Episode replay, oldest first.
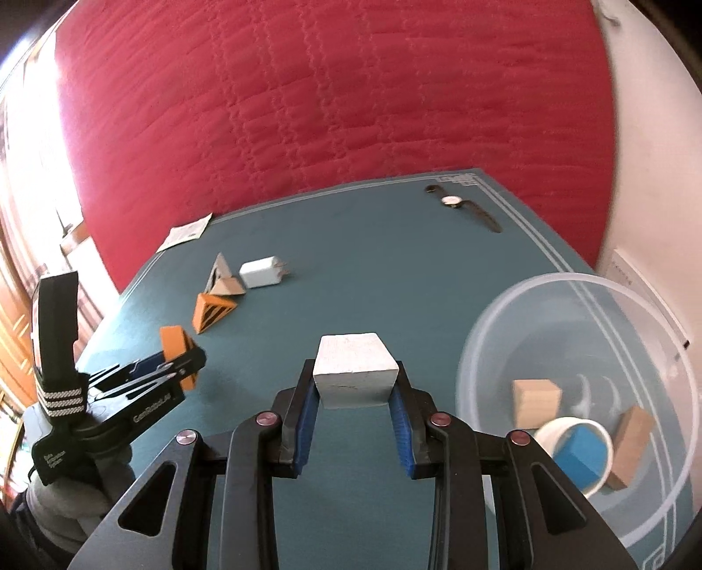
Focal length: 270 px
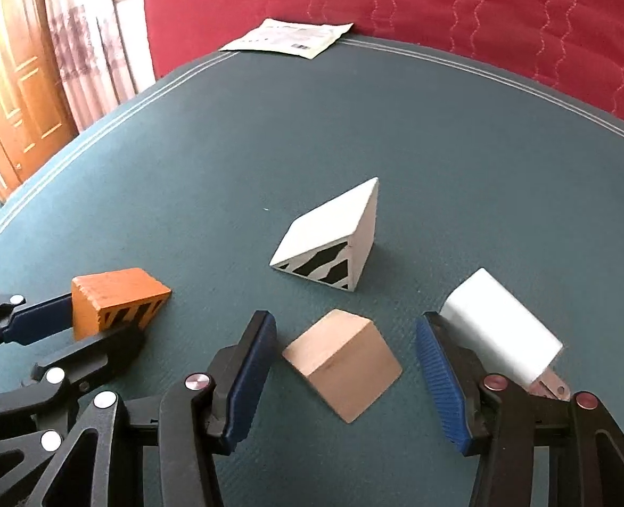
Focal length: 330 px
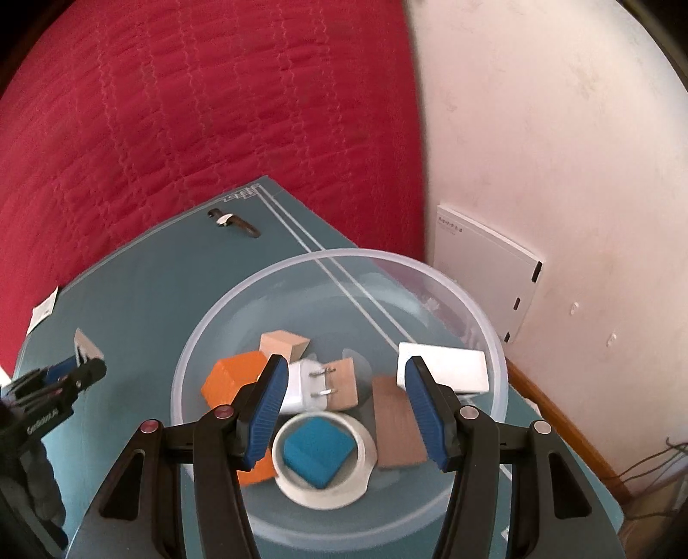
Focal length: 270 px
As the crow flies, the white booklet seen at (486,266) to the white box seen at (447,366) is 696 mm.
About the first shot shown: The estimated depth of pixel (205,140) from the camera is 472 mm.
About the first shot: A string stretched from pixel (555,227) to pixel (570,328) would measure 561 mm.
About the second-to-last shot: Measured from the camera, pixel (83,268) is 162 mm away.
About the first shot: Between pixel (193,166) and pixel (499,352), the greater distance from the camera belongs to pixel (193,166).
